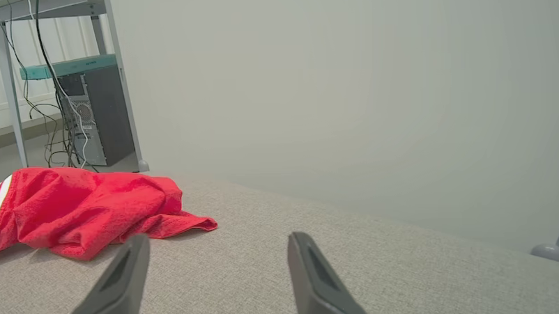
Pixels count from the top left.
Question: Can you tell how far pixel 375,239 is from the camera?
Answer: 37.4 cm.

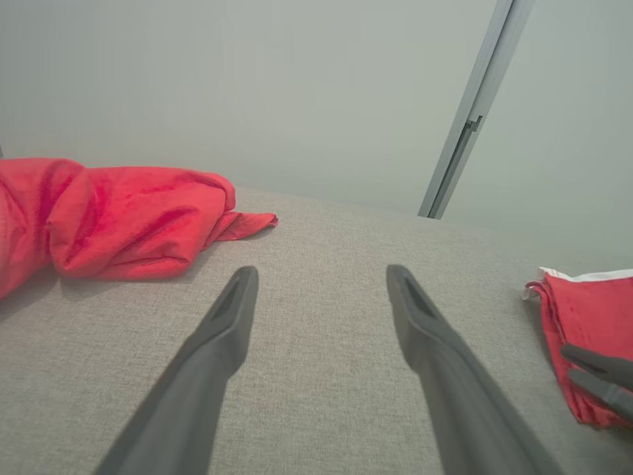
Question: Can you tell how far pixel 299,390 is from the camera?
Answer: 20.6 cm.

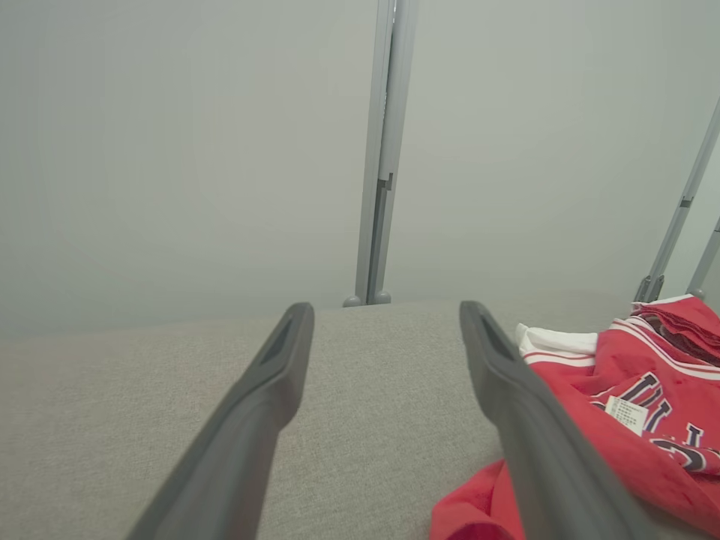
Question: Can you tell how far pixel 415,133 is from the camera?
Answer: 71.2 cm.

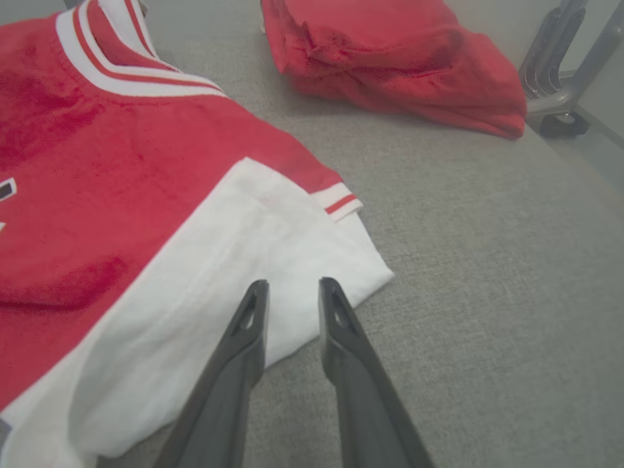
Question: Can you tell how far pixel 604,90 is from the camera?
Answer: 69.2 cm.

